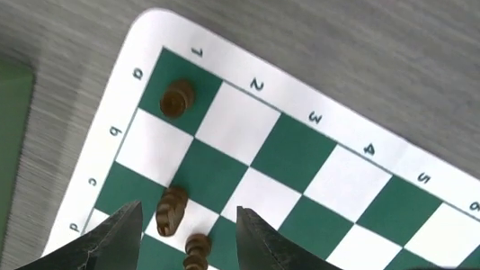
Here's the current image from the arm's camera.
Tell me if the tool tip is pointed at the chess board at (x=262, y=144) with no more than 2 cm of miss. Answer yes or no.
no
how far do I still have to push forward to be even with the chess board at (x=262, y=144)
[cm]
6.0
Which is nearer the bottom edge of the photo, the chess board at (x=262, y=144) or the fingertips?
the fingertips
